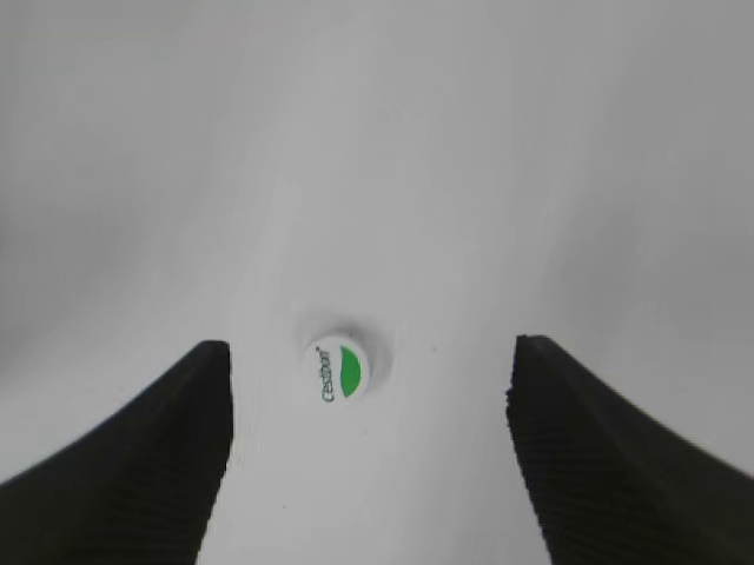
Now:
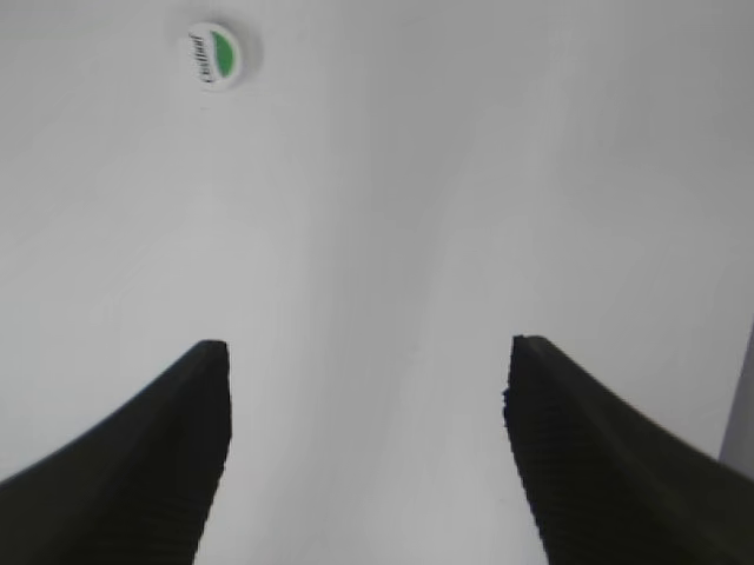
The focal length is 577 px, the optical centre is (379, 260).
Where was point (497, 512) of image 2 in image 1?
out of view
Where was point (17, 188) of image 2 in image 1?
hidden
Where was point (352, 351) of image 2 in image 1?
out of view
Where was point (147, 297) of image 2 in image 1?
out of view
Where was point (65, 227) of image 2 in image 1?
hidden
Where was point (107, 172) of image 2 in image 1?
hidden
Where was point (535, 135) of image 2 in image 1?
hidden
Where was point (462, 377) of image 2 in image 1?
out of view
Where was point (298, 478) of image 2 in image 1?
out of view
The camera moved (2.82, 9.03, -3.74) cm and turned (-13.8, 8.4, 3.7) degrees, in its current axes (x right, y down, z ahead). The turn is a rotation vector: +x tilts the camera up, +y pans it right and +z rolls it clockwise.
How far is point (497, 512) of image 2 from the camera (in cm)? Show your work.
Match in image 1: out of view, so can't triangulate
Depth ~ 37.3 cm
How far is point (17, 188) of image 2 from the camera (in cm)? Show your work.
Match in image 1: hidden, so can't triangulate
Depth ~ 29.1 cm
